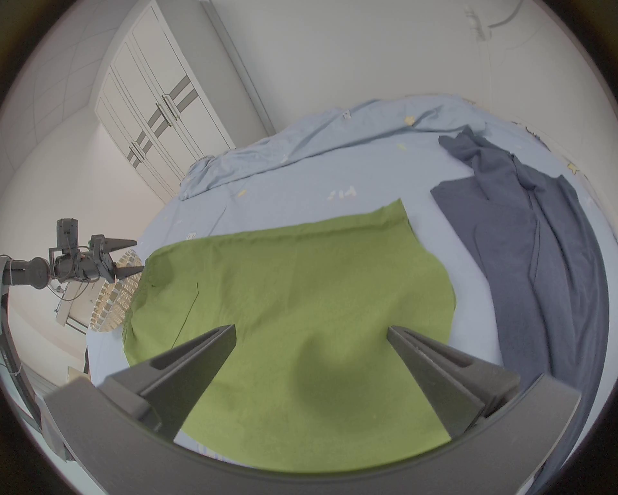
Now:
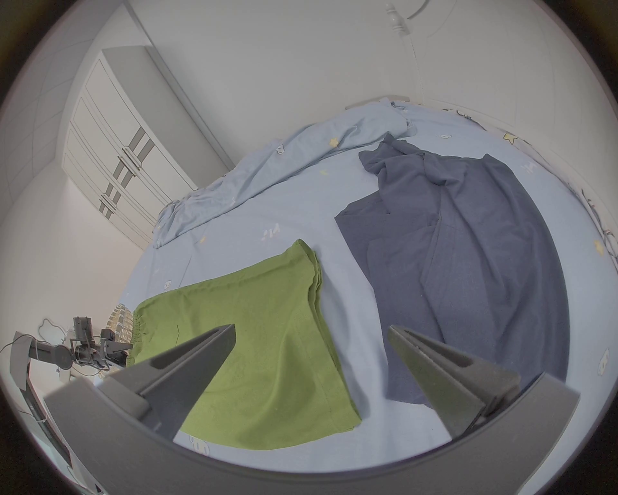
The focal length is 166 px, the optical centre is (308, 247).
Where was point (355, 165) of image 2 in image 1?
[436, 147]
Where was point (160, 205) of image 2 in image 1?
[191, 159]
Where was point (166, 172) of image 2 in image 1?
[205, 126]
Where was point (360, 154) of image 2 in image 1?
[441, 138]
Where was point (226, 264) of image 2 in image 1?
[277, 220]
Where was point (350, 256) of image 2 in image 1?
[455, 235]
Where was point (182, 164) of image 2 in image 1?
[224, 120]
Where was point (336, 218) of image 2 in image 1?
[432, 191]
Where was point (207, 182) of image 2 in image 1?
[247, 143]
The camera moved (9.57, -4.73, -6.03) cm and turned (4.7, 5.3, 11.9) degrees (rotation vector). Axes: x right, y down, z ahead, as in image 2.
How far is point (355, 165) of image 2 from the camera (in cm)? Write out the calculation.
Match in image 1: (436, 147)
Lens distortion: too large to triangulate
Depth by eye ≈ 39.5 cm
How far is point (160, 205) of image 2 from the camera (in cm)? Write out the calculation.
Match in image 1: (191, 159)
Lens distortion: too large to triangulate
Depth by eye ≈ 115.1 cm
